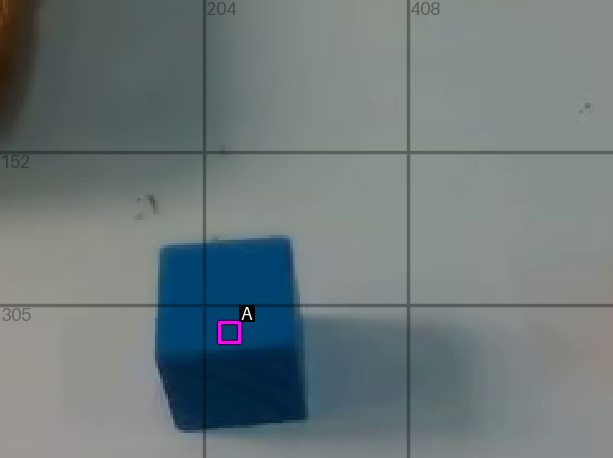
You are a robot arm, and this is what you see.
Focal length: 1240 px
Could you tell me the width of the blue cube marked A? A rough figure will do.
~0.05 m
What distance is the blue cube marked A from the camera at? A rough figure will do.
~0.44 m
